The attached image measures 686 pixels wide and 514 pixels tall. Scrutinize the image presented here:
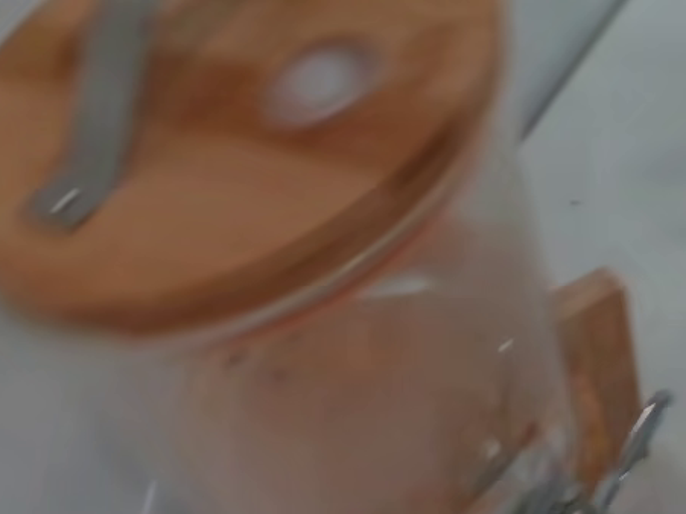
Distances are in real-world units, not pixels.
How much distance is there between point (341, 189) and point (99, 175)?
0.212ft

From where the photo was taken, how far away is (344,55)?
0.23m

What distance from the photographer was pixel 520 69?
620 millimetres

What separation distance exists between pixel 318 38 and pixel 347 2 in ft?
0.05

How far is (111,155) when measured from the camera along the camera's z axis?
0.23 m

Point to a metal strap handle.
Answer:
(130, 41)

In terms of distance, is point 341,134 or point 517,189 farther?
point 517,189

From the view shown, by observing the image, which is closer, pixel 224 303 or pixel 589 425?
pixel 224 303

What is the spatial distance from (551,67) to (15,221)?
49.1 centimetres

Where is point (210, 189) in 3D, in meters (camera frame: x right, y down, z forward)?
(-0.031, -0.016, 0.213)

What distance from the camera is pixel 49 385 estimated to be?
1.226 ft

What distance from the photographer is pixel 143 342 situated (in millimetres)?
207

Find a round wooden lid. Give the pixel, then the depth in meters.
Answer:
(236,95), 0.230 meters

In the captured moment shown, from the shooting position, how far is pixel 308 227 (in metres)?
0.20

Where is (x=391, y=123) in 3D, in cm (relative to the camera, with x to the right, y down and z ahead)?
(1.1, -3.0, 20.9)

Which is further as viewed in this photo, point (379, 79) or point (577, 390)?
point (577, 390)

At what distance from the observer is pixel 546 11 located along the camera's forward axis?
62.4 centimetres

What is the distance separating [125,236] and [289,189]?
0.04m

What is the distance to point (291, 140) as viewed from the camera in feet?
0.70
